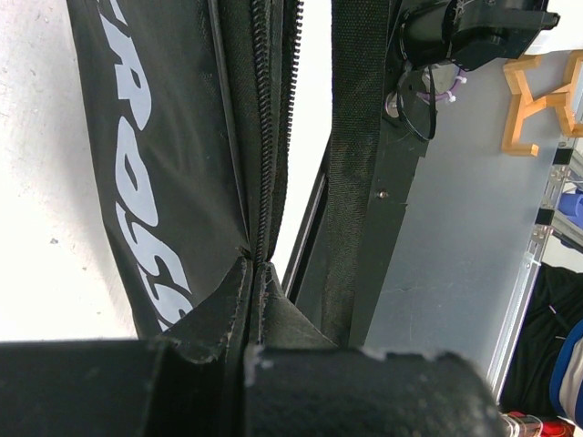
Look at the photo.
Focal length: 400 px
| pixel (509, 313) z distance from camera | 75.8 cm. |
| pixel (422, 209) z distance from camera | 54.6 cm. |
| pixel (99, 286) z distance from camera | 30.9 cm. |
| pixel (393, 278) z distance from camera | 53.2 cm. |
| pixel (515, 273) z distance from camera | 74.5 cm. |
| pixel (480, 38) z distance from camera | 39.2 cm. |
